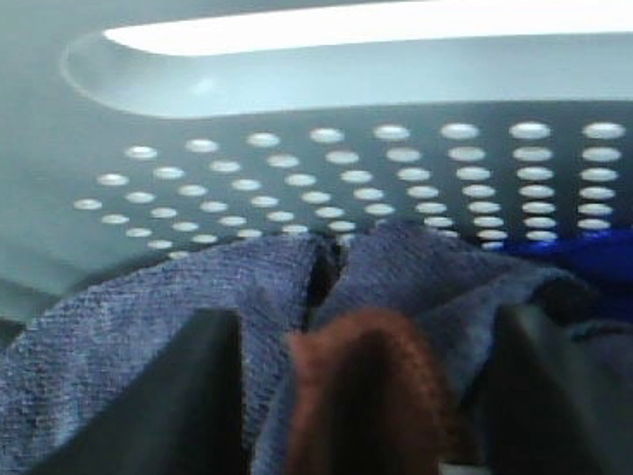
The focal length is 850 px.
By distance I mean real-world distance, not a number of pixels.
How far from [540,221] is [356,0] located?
0.282 feet

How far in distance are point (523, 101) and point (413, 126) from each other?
18mm

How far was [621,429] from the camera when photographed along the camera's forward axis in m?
0.086

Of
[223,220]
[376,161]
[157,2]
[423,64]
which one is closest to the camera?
[157,2]

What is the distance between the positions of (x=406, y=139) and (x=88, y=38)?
4.9 cm

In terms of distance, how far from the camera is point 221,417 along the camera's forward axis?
12.2 cm

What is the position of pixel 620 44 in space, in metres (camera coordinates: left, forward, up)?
(-0.039, 0.107, 0.025)

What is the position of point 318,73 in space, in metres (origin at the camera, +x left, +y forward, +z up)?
(0.000, 0.119, 0.023)

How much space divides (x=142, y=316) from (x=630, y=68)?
0.364 feet

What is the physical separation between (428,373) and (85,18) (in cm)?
6.6

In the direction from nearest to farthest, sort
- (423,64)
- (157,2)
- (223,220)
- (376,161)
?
(157,2) → (423,64) → (376,161) → (223,220)

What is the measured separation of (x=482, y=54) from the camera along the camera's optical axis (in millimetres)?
112

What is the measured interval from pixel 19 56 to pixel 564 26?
6.9 centimetres

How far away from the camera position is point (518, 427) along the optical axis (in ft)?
0.371

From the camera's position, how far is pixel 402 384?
12.3cm

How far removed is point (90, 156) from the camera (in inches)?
5.45

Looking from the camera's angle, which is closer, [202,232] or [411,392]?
[411,392]

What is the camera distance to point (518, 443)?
11.4 centimetres

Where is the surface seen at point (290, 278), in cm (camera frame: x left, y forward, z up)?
(0.5, 17.2, -0.8)

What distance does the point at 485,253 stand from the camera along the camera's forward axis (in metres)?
0.165

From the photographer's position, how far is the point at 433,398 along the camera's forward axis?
0.395 feet

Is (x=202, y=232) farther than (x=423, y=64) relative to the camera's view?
Yes
